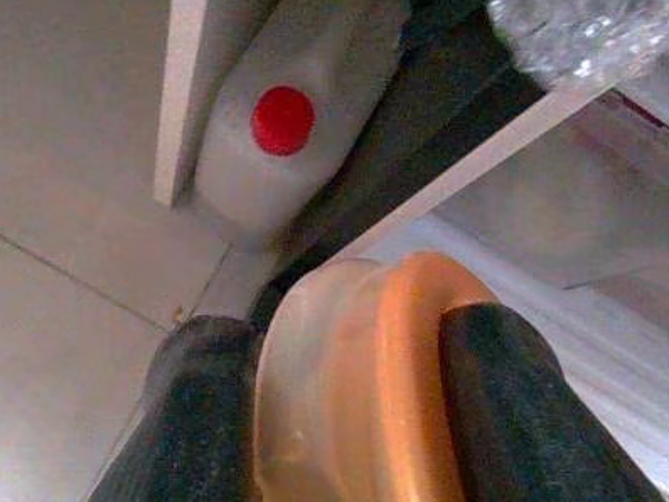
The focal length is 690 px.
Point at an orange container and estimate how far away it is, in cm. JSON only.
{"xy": [366, 477], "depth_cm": 7.0}
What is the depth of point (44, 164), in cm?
64.5
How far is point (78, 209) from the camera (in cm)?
64.8
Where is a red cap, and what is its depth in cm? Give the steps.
Location: (299, 95)
Edge pixels: (268, 152), (296, 88)
Span in pixels = sqrt((296 - 268)**2 + (152 - 88)**2) = 70 px
Physical span ~ 4.5 cm
Depth = focal length * physical span / span in pixels = 690 * 4.5 / 70 = 44.4 cm
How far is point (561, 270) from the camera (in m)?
0.59
